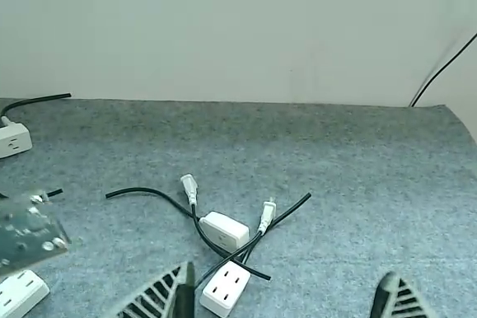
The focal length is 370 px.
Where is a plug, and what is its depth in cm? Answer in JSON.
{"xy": [222, 292], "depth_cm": 32.0}
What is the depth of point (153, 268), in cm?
35.3
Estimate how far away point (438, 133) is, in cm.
52.5
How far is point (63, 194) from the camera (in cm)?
40.3
